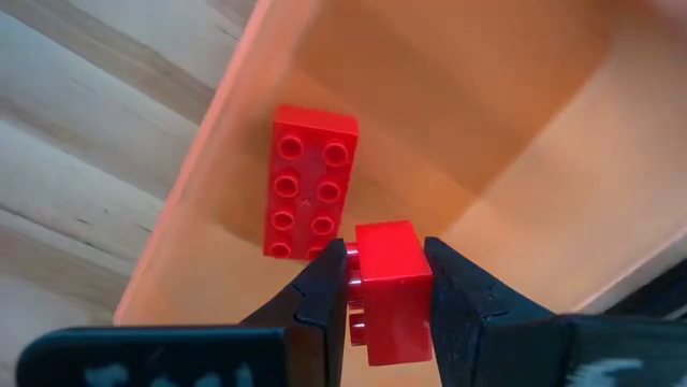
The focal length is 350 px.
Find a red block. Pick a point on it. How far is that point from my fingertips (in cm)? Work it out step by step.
Where the fingertips would meet: pixel (384, 253), depth ≈ 10.9 cm
Red block: pixel (316, 134), depth ≈ 12.5 cm
Forward = object depth - fingertip depth = 12.5 - 10.9 = 1.6 cm
Right of the fingertips ≈ -2.3 cm
Down from the fingertips ≈ -4.0 cm
Distance = √(forward² + right² + down²) = √(1.6² + (-2.3)² + (-4.0)²) = 4.9 cm
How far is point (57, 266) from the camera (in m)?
0.180
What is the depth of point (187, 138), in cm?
14.7
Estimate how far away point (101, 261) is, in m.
0.180
